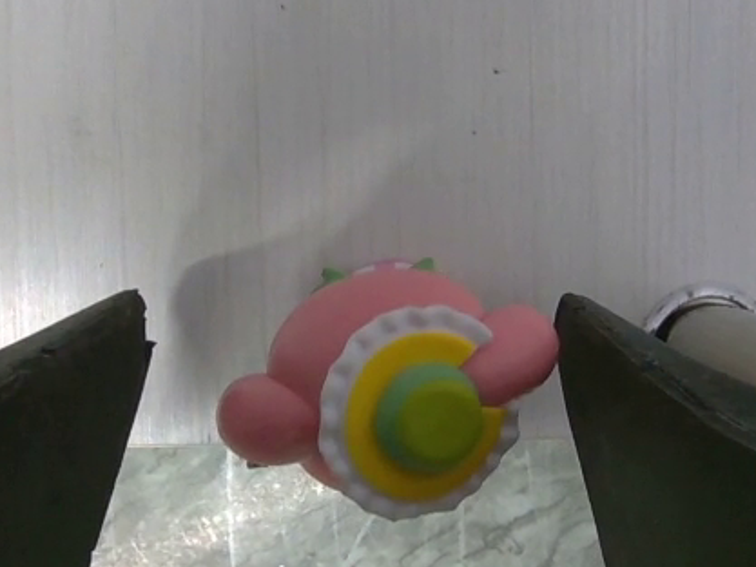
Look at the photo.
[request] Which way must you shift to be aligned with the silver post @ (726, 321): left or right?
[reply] right
